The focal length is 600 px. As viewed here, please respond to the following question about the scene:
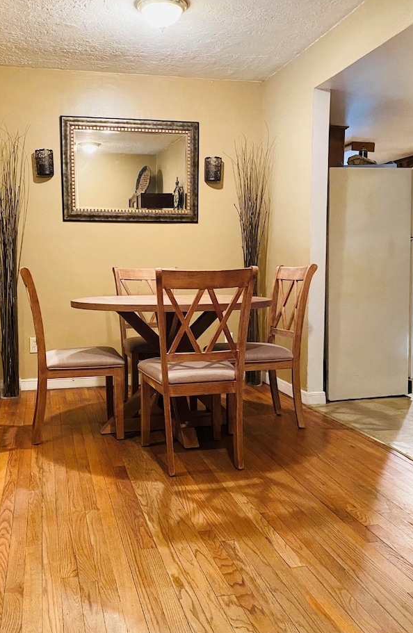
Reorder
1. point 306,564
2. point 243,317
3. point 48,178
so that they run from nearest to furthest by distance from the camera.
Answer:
1. point 306,564
2. point 243,317
3. point 48,178

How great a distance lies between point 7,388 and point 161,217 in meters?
1.73

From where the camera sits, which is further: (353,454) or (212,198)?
(212,198)

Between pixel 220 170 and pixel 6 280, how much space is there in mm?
1839

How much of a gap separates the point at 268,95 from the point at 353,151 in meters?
2.13

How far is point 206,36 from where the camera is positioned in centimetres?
378

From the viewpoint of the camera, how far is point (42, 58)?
13.7 feet

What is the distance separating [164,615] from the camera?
1646mm

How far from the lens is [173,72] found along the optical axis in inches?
178

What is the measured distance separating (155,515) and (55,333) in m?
2.57

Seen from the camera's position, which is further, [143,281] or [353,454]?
[143,281]

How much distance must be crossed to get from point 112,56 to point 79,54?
0.22m

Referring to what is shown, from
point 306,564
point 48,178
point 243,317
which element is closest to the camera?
point 306,564

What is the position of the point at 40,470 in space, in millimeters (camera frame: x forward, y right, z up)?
(2822, -778, -721)

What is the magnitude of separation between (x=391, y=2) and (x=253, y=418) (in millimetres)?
2406

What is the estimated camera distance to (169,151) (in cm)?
466

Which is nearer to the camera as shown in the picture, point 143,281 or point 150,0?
point 150,0

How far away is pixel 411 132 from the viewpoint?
225 inches

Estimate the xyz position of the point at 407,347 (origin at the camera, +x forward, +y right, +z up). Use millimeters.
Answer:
(4251, 1428, -222)

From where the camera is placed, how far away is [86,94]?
4489 mm

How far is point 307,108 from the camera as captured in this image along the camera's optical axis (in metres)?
4.01

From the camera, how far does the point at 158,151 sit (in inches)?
182

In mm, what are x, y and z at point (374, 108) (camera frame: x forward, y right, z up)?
(4583, 1288, 1601)
